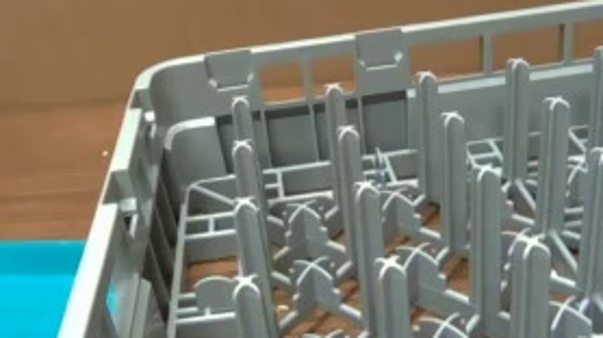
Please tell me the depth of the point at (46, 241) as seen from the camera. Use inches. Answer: 18.2 in
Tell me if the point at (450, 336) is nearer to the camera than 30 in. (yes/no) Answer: Yes
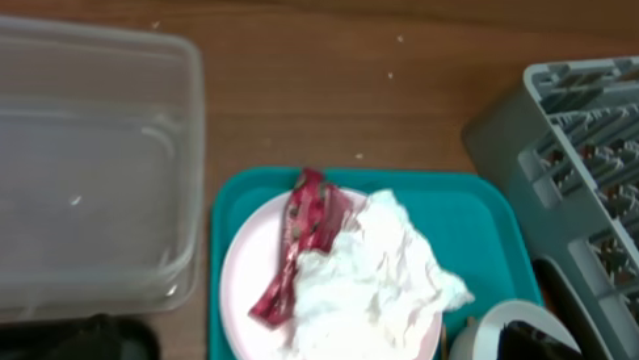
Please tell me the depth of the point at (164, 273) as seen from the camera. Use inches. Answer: 9.6 in
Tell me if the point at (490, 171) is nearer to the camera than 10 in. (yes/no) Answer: No
